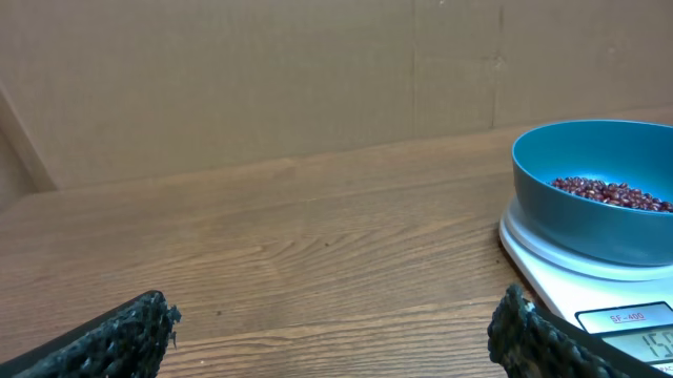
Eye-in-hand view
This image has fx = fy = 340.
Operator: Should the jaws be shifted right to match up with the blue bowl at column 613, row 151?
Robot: Yes.
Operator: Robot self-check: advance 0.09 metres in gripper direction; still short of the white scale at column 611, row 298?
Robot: Yes.
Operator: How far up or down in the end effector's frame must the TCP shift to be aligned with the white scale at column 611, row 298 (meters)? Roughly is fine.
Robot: 0.11 metres down.
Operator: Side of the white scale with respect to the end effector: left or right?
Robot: Right.
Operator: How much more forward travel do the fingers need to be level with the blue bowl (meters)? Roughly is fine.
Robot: About 0.25 metres.
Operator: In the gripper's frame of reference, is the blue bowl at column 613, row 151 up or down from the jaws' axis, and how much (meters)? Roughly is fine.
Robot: 0.04 metres down.
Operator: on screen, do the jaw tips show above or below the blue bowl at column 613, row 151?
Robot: Below.
